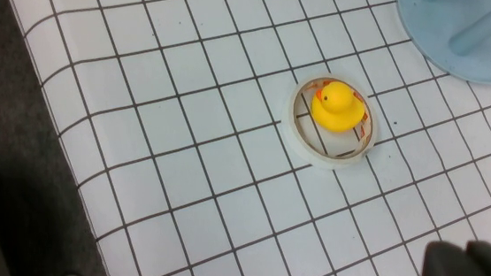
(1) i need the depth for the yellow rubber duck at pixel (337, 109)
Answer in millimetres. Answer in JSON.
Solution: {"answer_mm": 478}
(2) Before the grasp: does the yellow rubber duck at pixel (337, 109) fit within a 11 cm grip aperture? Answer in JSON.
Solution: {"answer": true}
